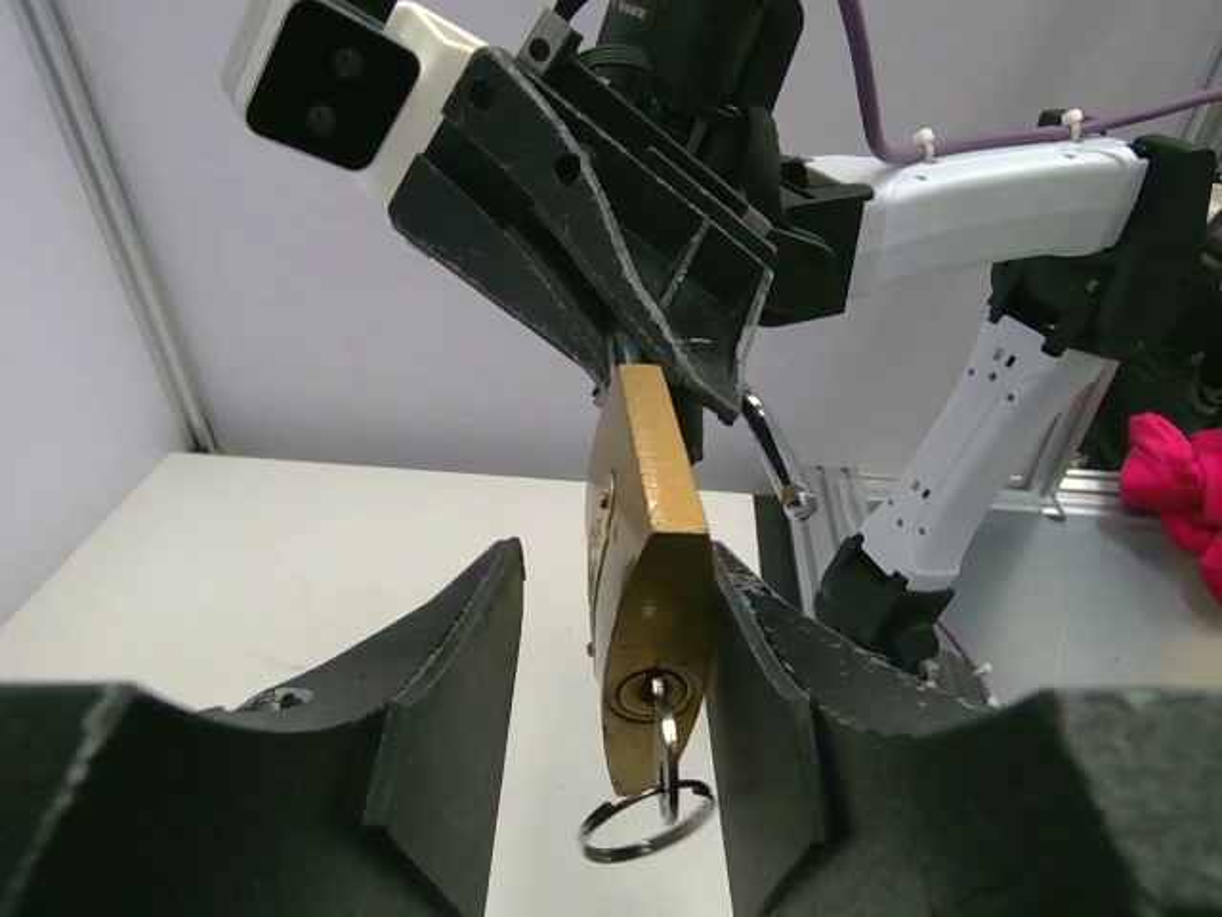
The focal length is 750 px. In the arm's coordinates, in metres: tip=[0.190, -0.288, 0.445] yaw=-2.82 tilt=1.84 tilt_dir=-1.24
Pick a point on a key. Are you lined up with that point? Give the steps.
Key: at (661, 736)
Where the gripper would land if lowered vertically: (606, 556)
Offset right in the image ≈ 0.009 m
Offset up in the image ≈ -0.035 m
Image right, in the arm's axes = (cos(yaw), sin(yaw)) = (cos(-2.82), sin(-2.82)) = (-0.949, -0.316)
Image up, in the arm's axes = (-sin(yaw), cos(yaw)) = (0.316, -0.949)
Move = offset right · image right + offset up · image up = 0.009 · (-0.949, -0.316) + (-0.035) · (0.316, -0.949) = (-0.020, 0.030) m
Goal = tip + move = (0.190, -0.288) + (-0.020, 0.030) = (0.170, -0.258) m
Distance to move = √((-0.020)² + 0.030²) = 0.036 m
Lined up (within 0.02 m)? 0.036 ≥ 0.02, so no
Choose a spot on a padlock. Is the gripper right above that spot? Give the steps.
Padlock: at (652, 575)
Where the gripper would land if lowered vertically: (606, 556)
Offset right in the image ≈ 0.006 m
Offset up in the image ≈ -0.029 m
Image right, in the arm's axes = (cos(yaw), sin(yaw)) = (cos(-2.82), sin(-2.82)) = (-0.949, -0.316)
Image up, in the arm's axes = (-sin(yaw), cos(yaw)) = (0.316, -0.949)
Move = offset right · image right + offset up · image up = 0.006 · (-0.949, -0.316) + (-0.029) · (0.316, -0.949) = (-0.015, 0.026) m
Goal = tip + move = (0.190, -0.288) + (-0.015, 0.026) = (0.175, -0.262) m
Distance to move = √((-0.015)² + 0.026²) = 0.030 m
Lined up (within 0.02 m)? 0.030 ≥ 0.02, so no
